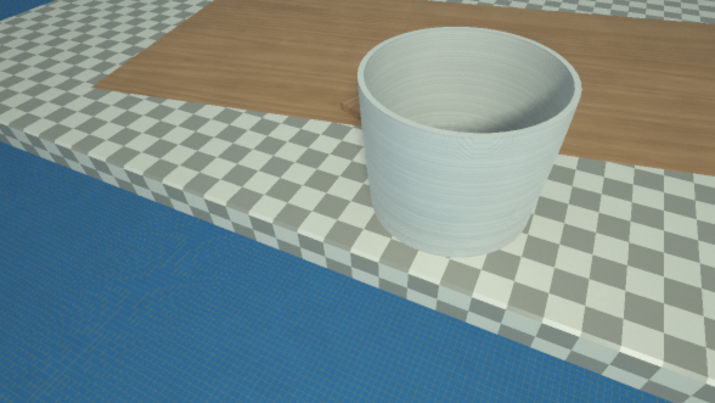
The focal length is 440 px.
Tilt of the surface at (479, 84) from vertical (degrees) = 3
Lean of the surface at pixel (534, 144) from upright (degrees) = 1
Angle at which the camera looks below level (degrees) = 45
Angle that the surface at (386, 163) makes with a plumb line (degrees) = 3
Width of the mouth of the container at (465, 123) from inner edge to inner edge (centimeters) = 10.5
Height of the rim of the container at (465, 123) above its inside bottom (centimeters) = 8.0
